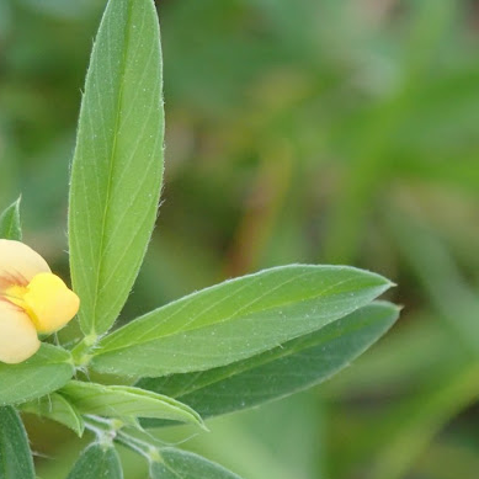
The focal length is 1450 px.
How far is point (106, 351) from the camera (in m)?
0.094
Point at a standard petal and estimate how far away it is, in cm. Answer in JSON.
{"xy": [0, 266], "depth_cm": 9.1}
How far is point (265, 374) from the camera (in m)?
0.104
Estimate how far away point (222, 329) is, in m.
0.091
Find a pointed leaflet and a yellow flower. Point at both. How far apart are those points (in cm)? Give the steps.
Pointed leaflet: at (237, 319), depth ≈ 9.1 cm
Yellow flower: at (10, 299), depth ≈ 9.0 cm
Offset across the image ≈ 1.4 cm
Depth offset = 9.1 - 9.0 = 0.1 cm
Total distance = √(offset across the image² + depth offset²) = √(1.4² + 0.1²) = 1.4 cm
